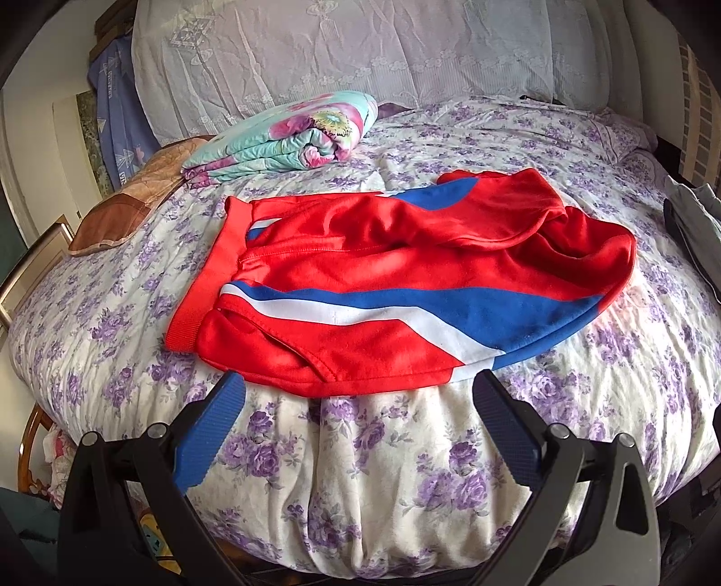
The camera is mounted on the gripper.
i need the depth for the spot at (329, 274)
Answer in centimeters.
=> 25
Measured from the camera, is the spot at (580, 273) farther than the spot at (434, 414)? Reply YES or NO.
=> YES
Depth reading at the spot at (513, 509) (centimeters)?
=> 10
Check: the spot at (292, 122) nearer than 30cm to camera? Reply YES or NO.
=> NO
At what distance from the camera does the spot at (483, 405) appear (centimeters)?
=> 10
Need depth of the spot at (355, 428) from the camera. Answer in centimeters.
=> 15
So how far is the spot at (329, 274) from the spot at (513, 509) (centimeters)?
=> 23
